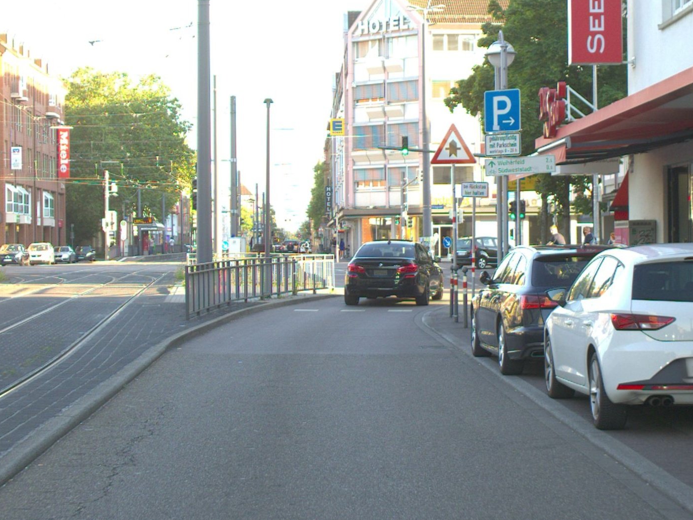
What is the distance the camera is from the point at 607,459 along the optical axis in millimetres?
11977

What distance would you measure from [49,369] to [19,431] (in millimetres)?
6378

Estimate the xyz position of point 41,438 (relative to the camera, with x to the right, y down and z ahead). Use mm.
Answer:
(-2213, 1284, 12312)

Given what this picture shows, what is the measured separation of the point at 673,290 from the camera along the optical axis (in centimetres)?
1295

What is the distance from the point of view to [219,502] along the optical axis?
9814 millimetres

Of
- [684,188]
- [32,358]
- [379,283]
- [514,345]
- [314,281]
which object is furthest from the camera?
[314,281]

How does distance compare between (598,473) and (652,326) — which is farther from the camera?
(652,326)

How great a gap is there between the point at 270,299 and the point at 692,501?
27.2m

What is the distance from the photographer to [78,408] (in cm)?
1460

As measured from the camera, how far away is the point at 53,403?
14.8 meters

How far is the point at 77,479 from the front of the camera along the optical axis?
427 inches

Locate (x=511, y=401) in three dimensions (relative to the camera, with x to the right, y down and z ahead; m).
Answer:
(1.56, 1.33, 16.13)

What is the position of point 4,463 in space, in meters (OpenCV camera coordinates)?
(-2.23, 1.31, 11.06)

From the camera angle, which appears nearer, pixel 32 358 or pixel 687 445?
pixel 687 445

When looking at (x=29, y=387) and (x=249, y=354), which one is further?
(x=249, y=354)

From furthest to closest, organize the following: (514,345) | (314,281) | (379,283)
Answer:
(314,281), (379,283), (514,345)

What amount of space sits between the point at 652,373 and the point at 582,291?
2520mm

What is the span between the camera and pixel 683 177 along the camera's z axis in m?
30.8

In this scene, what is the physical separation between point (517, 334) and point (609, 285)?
14.2 feet

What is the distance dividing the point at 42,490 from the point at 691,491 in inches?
155

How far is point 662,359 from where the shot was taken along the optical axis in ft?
41.9

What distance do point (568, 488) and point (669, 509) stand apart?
87cm

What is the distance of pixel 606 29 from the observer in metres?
33.3
